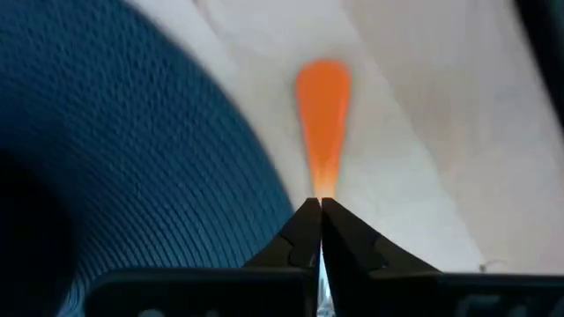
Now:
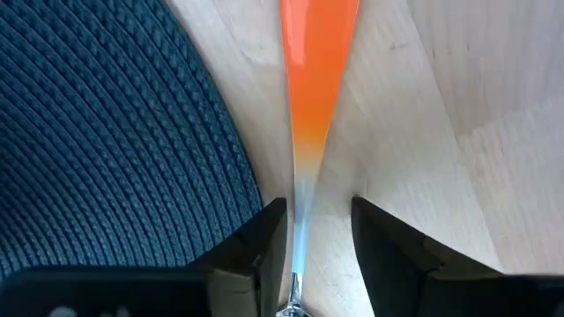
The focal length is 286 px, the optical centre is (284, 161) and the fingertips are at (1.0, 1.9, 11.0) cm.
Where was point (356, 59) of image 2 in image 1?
[351, 129]
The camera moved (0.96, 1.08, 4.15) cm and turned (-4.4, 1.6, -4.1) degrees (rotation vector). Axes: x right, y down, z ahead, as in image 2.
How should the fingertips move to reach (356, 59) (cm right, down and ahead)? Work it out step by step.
Same point in image 1: (351, 129)
Lens distortion: small
With the camera's turn undone = (351, 129) rotated by (4.4, -1.6, 4.1) degrees = (346, 111)
Disparity in y = 111 - 59 = 52 px
Pixels from centre = 111 - 161 = -50 px
Depth = (focal length × move down - pixels from centre × move ahead) / disparity = (286 × 1.08 - (-50) × 4.15) / 52 = (308.88 - (-207.5)) / 52 = 516.38 / 52 = 9.9 cm
Right of the camera = (x - centre x) × depth / focal length = (356 - 284) × 9.9 / 286 = 2.5 cm
Down from the camera = (y - centre y) × depth / focal length = (59 - 161) × 9.9 / 286 = -3.5 cm
From the fingertips = (right, down, depth) - fingertips = (2.5, -3.5, 9.9) - (1.0, 1.9, 11.0) = (1.5, -5.4, -1.1) cm
Would the fingertips close on that exact spot? no
